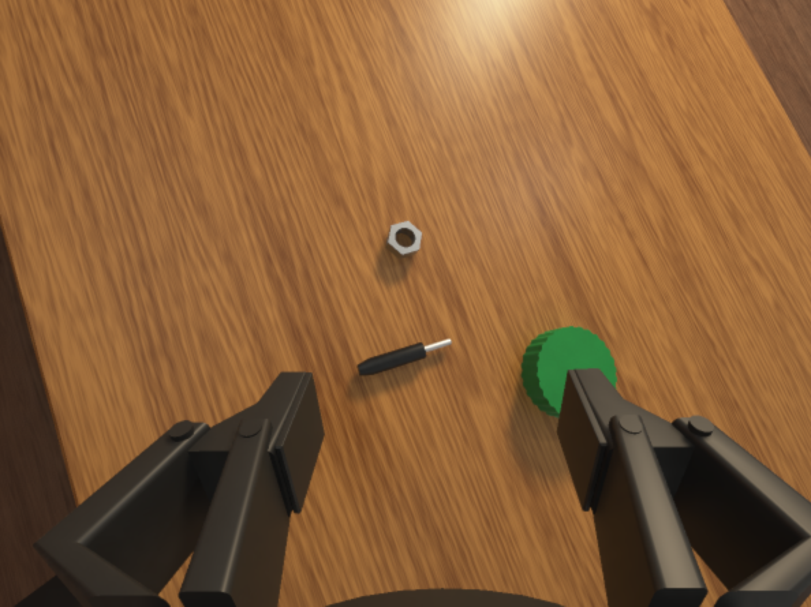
Tell me the distance from the camera to the plug at (397, 358). (Unit: meters) Answer in a sentence.
The camera is separated from the plug at (397, 358) by 0.225m.

For the gripper to line up with point (73, 224), what vertical move in the end effector's frame is needed? (Unit: meters) Answer in a sentence.
Measured in the wrist cam image, point (73, 224)'s vertical distance from the end effector's aim line is 0.012m up.

what's the side-to-side gap from the fingers to the cap at (559, 358)
(Unit: meters) Answer in a sentence.
The lateral offset of the cap at (559, 358) from the gripper fingertips is 0.073m right.

Please report the left/right offset of point (73, 224) from the gripper. (Unit: meters) Answer in a sentence.
With respect to the gripper tips, the lateral displacement of point (73, 224) is 0.186m left.

After going 0.2m forward, am I still short of the cap at (559, 358)? Yes or no?
no

Tell me the gap between the fingertips and the nut at (407, 231). (Unit: meters) Answer in a sentence.
Right now, the nut at (407, 231) is 0.153m from the gripper tips.

